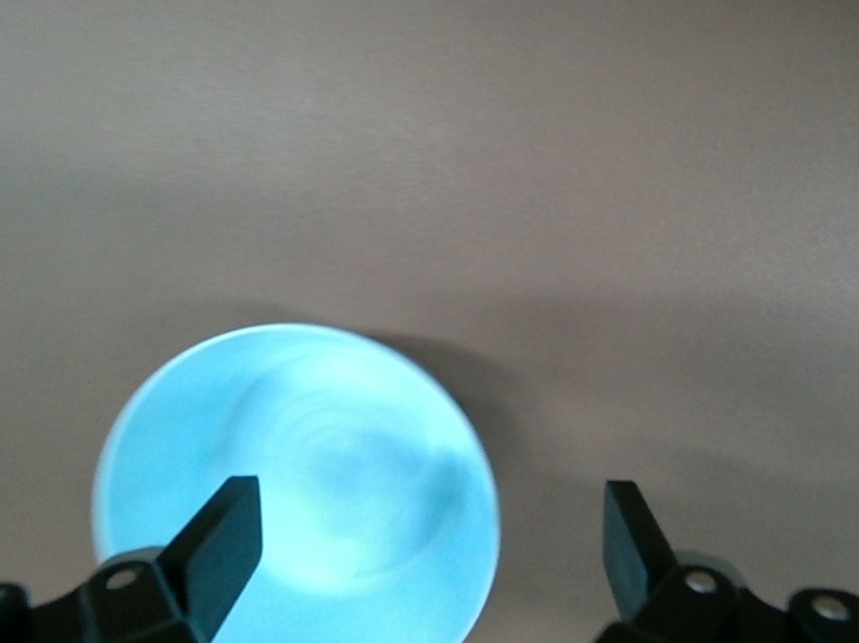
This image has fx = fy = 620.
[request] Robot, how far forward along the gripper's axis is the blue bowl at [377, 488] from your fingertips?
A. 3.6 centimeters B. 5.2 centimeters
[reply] B. 5.2 centimeters
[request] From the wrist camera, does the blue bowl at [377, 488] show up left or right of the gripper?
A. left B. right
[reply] A. left
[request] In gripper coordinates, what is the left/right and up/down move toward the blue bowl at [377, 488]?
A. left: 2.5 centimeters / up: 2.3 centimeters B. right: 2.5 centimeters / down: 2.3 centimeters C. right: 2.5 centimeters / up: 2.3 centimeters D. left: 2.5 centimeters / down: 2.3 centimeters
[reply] D. left: 2.5 centimeters / down: 2.3 centimeters
